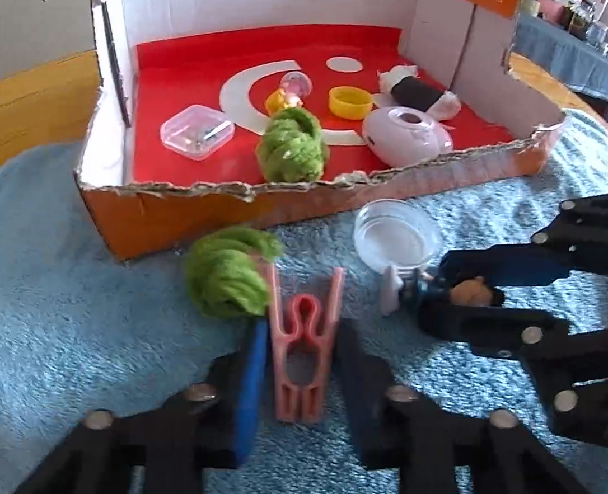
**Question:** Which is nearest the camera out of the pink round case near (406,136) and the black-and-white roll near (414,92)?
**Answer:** pink round case

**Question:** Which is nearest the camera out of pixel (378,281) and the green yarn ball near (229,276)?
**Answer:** green yarn ball near (229,276)

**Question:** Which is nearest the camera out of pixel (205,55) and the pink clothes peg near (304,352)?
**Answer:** pink clothes peg near (304,352)

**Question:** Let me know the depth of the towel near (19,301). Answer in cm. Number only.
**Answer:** 11.5

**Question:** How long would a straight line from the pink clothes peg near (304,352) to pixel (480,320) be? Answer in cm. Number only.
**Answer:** 6.5

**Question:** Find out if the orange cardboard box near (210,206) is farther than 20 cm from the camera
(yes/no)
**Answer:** No.

